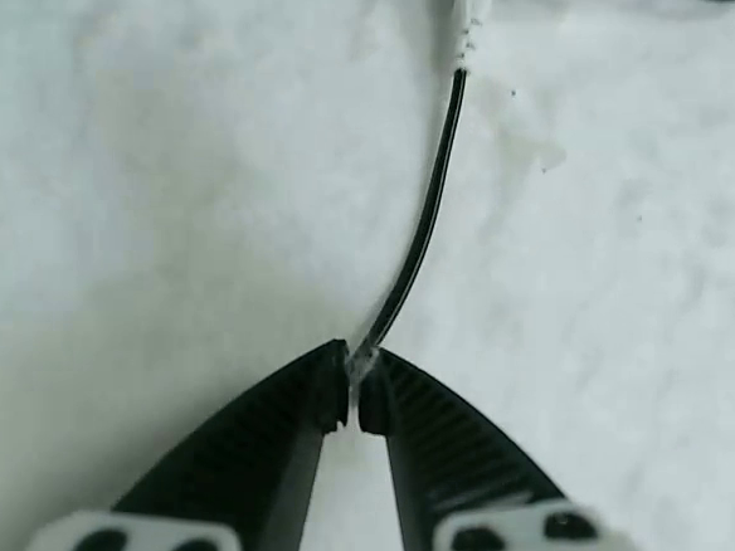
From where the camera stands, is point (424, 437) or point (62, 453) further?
point (62, 453)

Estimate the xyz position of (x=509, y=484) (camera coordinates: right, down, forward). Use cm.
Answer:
(2.2, 3.2, 8.8)

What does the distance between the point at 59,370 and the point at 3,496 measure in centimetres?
3.2

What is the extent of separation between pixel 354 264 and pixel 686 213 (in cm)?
9.6

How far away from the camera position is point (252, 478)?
89 millimetres

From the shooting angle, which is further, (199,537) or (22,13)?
(22,13)

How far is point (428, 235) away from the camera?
15.5 centimetres

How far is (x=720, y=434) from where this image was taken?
0.481 feet

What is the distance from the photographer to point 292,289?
152mm

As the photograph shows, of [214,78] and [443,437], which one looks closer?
[443,437]

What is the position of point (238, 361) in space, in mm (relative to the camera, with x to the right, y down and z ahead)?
(-33, 22, 147)

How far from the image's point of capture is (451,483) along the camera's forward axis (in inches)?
3.47

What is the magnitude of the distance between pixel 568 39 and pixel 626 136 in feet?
0.115

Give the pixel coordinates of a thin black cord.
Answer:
[424, 214]

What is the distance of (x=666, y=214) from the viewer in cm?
16.0

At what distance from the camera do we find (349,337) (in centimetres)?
15.0

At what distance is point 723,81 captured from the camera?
0.559ft

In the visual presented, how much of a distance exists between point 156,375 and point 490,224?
0.317ft
